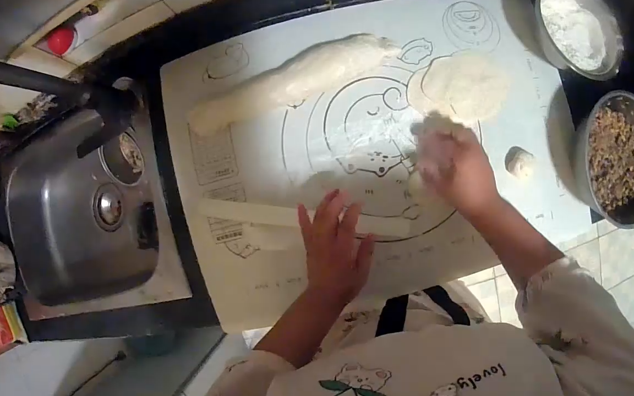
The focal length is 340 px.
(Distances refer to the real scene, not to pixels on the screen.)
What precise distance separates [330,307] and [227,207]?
0.689 feet

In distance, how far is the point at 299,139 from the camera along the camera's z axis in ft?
1.56

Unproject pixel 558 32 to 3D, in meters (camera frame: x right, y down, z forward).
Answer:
(0.382, -0.277, 0.396)

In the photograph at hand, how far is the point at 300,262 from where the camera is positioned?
48.7 cm

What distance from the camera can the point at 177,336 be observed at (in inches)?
41.74

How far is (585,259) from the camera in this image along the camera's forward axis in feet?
3.78

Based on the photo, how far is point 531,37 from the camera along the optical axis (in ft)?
1.42

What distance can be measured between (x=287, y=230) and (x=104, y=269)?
0.46m

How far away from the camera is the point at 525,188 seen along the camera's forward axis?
17.86 inches

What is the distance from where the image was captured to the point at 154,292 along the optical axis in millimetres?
495

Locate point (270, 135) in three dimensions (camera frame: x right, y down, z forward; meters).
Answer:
(-0.068, -0.089, 0.478)

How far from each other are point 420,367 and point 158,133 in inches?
18.96

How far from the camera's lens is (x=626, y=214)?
39.0cm

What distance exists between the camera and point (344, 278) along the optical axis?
15.41 inches

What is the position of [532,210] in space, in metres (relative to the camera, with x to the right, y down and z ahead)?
(0.340, 0.020, 0.457)

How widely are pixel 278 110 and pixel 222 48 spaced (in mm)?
149

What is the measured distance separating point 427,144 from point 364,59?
0.15m
